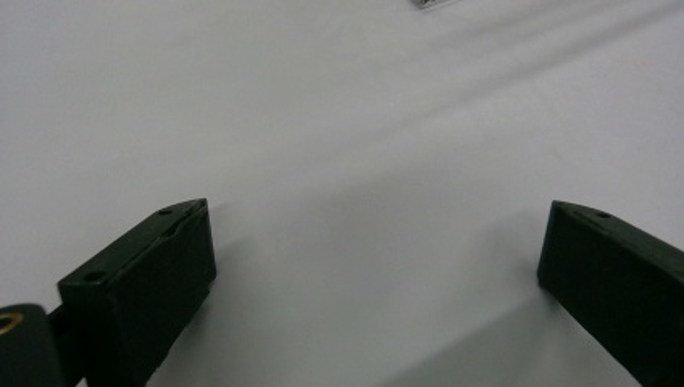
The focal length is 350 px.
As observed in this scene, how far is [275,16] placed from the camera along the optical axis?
0.484 feet

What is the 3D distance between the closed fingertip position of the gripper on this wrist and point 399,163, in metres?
0.020

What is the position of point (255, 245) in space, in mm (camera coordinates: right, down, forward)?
(-25, 15, 102)

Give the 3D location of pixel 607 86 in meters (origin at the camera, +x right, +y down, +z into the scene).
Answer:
(0.099, -0.040, 0.130)

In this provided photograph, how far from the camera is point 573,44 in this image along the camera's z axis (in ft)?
0.461

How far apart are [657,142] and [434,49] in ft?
0.275

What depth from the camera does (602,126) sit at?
0.122 meters

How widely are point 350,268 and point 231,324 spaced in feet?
0.116

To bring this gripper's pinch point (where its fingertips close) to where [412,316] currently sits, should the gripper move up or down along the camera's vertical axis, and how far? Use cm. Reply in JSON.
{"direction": "down", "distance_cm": 2.5}

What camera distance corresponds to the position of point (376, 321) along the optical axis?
0.305ft

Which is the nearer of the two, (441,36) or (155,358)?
(155,358)

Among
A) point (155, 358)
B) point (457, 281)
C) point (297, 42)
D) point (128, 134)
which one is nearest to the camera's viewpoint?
point (155, 358)

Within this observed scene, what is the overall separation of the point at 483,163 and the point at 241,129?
0.271ft

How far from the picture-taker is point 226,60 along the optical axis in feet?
0.447

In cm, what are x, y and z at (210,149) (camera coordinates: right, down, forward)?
(-4.4, -1.5, 11.8)

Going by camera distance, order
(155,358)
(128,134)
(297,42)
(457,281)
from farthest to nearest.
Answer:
(297,42)
(128,134)
(457,281)
(155,358)

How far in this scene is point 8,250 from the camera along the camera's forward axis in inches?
4.02

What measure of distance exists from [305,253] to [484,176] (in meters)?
0.062

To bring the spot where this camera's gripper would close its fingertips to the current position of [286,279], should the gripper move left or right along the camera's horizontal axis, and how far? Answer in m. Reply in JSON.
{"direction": "left", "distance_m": 0.025}

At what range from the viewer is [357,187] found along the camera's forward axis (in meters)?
0.111

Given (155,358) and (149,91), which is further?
(149,91)

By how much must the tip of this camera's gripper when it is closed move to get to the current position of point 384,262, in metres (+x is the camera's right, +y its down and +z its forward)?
(0.003, 0.012, -0.013)

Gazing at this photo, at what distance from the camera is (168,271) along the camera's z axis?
7.0 centimetres

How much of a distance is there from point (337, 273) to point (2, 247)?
9.9cm

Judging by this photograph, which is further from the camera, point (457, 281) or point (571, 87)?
point (571, 87)

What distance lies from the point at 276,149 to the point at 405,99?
50 millimetres

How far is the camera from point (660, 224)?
0.344 ft
